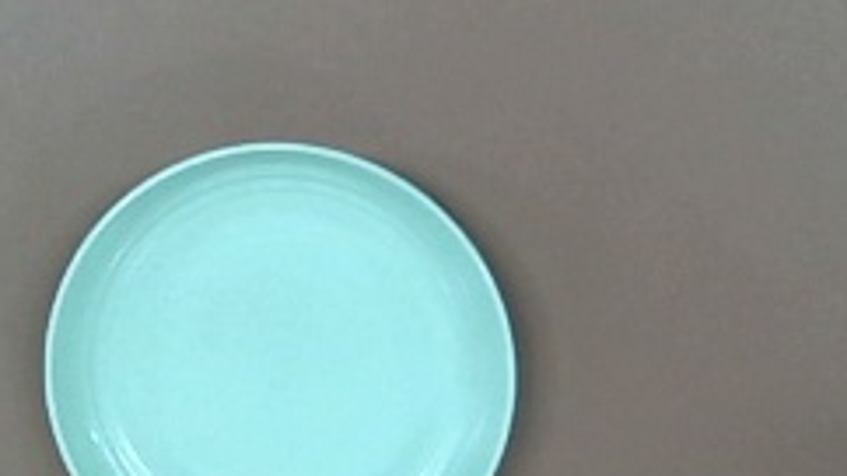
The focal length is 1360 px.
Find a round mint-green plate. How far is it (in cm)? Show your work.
Location: (281, 369)
Endpoints: (47, 372), (512, 372)
Apparent size = 512 − 47 = 465 px
Physical size ≈ 19.7 cm
Depth = focal length × physical size / apparent size = 1360 × 19.7 / 465 = 57.6 cm
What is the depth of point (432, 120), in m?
0.575
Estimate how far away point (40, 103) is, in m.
0.577
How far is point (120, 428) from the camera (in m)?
0.591
